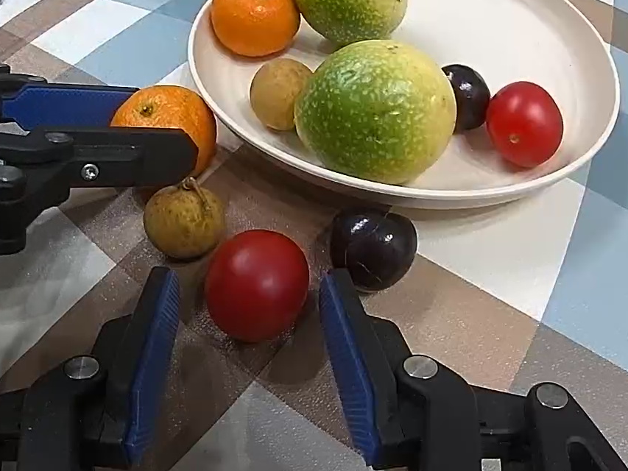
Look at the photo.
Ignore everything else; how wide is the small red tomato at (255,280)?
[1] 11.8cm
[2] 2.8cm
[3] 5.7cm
[2] 2.8cm
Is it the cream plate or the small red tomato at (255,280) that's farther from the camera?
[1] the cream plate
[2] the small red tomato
[1] the cream plate
